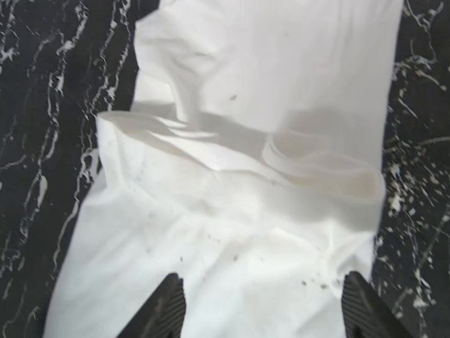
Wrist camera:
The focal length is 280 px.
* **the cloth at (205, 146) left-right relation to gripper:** left
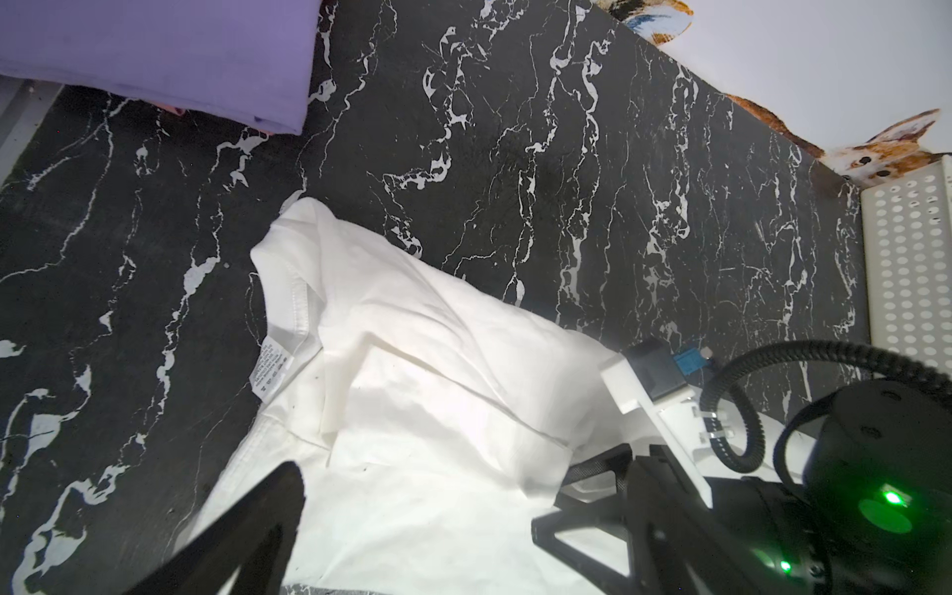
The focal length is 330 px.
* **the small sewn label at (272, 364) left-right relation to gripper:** left
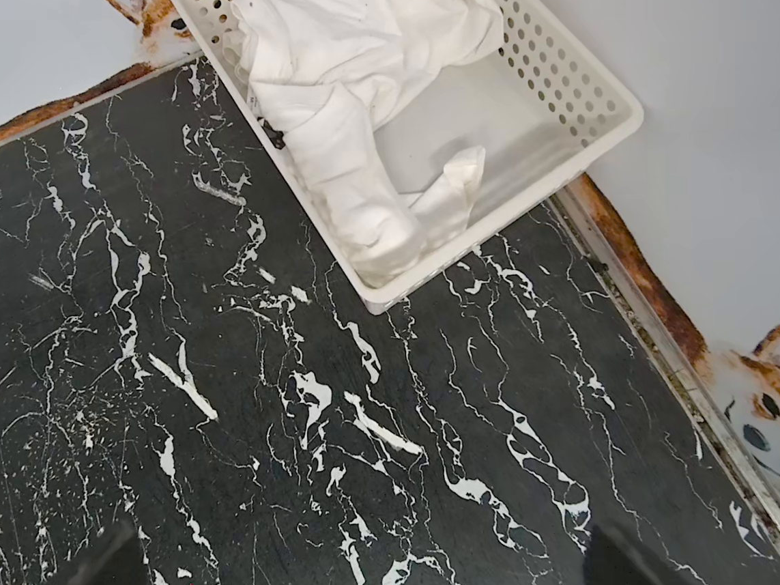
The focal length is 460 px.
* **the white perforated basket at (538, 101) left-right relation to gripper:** right
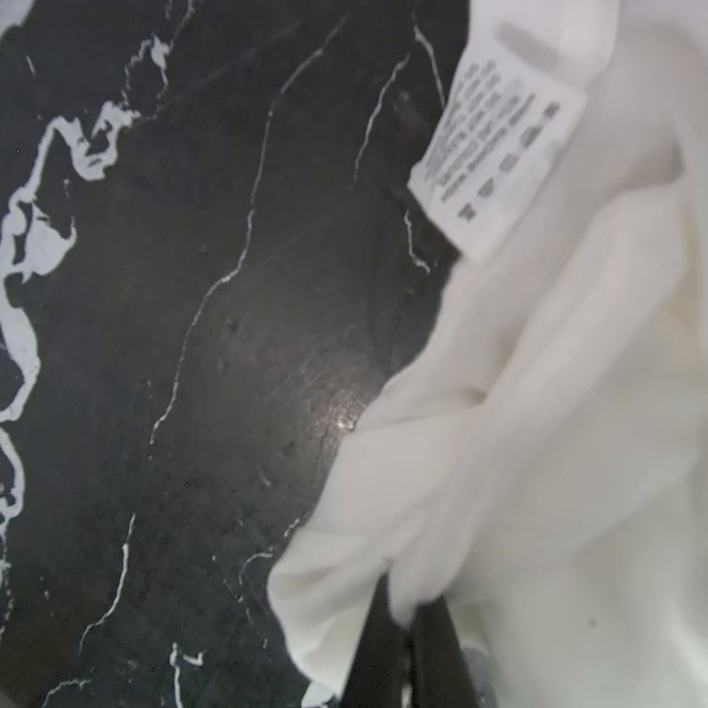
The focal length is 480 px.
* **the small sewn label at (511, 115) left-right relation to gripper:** right
